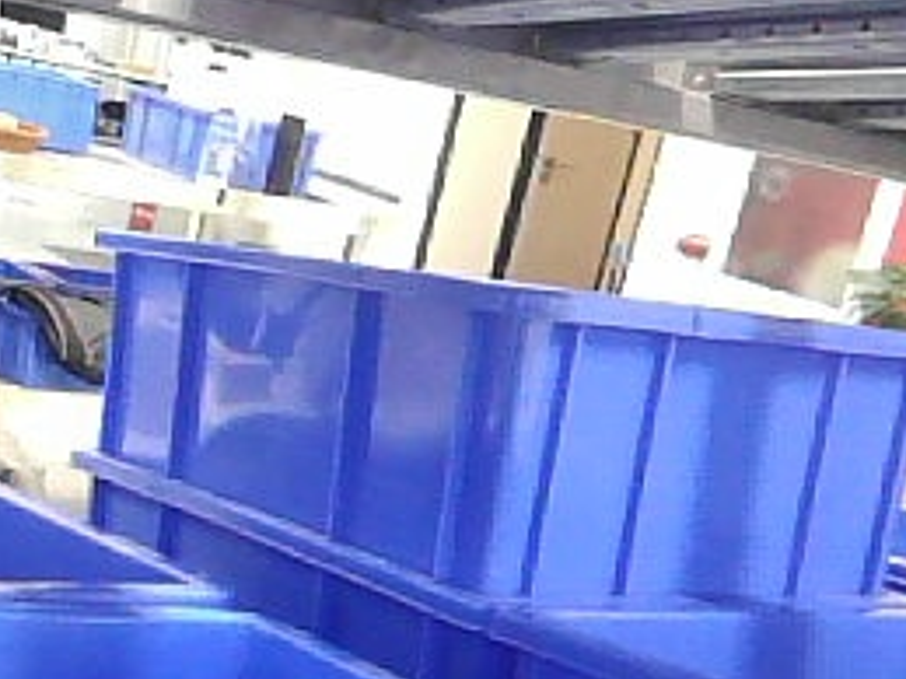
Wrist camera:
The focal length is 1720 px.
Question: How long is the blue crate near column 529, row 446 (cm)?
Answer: 52.2 centimetres, roughly.

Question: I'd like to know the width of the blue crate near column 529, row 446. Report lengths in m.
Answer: Around 0.150 metres, I'd say.

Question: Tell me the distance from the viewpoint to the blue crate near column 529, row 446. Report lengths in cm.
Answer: The blue crate near column 529, row 446 sits about 84.0 centimetres away.

